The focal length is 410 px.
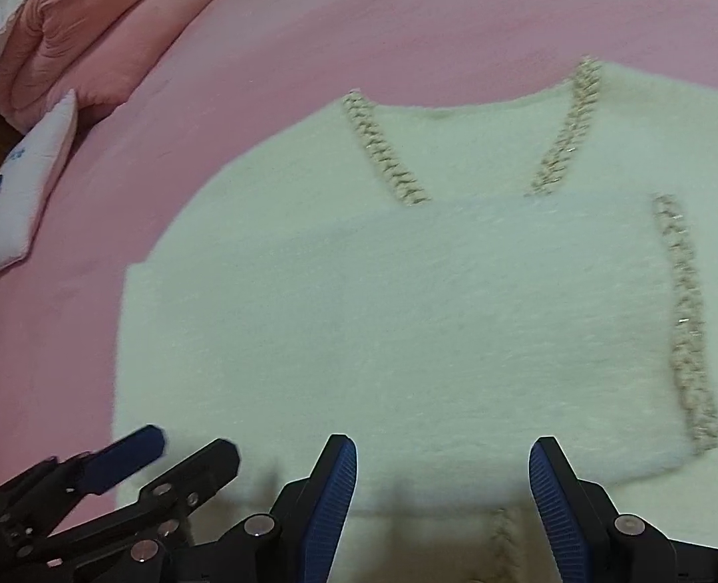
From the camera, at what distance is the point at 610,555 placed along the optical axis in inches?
2.36

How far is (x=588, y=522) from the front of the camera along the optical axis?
0.070 metres

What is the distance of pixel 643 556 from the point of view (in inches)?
2.11

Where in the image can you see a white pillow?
(24, 197)

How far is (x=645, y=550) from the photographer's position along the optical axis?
5.5cm

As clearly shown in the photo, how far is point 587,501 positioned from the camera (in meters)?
0.078

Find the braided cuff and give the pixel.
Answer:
[685,323]

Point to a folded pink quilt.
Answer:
[104,17]

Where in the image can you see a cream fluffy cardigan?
[424,323]
